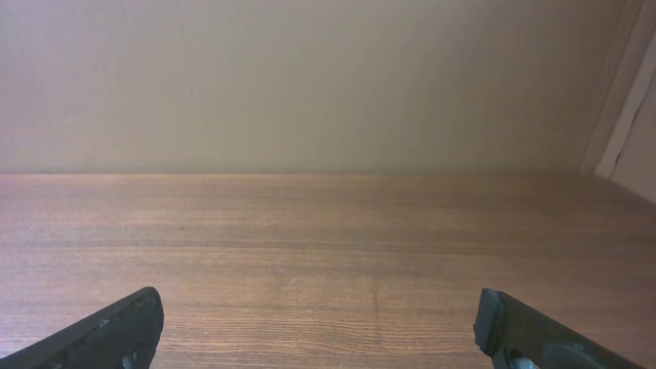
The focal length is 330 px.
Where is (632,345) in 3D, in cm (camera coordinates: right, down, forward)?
(27.3, 14.4, 29.3)

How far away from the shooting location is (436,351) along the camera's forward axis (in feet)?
0.946

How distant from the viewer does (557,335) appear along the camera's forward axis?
66 mm

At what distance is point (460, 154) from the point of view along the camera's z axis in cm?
62.6

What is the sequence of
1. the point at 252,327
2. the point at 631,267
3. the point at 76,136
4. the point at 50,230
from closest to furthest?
1. the point at 252,327
2. the point at 631,267
3. the point at 50,230
4. the point at 76,136

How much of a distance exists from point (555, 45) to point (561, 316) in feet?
1.464

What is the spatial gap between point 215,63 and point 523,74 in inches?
20.57

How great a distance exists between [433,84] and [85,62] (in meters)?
0.591

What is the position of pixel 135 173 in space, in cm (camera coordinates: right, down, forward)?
(-36.0, -1.9, 63.0)

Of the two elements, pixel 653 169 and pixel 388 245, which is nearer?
pixel 388 245

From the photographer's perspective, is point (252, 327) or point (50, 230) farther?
point (50, 230)

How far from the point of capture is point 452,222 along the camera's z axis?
0.474m

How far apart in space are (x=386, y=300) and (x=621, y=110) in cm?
57.4

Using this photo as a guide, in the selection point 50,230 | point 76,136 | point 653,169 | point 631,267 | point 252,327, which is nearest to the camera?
point 252,327

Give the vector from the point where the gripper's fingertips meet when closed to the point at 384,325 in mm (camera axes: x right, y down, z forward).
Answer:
(57, 99, 218)

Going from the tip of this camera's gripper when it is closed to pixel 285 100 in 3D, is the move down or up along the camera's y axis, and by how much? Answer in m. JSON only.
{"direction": "up", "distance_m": 0.180}

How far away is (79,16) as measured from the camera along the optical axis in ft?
1.720

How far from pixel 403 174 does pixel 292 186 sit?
0.207 m

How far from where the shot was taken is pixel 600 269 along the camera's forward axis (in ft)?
1.259

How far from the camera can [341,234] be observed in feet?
1.471

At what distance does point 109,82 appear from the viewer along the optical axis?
568 millimetres

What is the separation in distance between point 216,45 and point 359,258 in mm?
411

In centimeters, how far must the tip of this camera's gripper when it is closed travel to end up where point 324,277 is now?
28.7

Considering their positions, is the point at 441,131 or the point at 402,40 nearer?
the point at 402,40

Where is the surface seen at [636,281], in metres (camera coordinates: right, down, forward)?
(0.346, 0.108, 0.366)

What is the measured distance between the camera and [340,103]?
0.586 meters

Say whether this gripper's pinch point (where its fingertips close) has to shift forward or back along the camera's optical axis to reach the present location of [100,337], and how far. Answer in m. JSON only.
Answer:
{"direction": "back", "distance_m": 0.027}
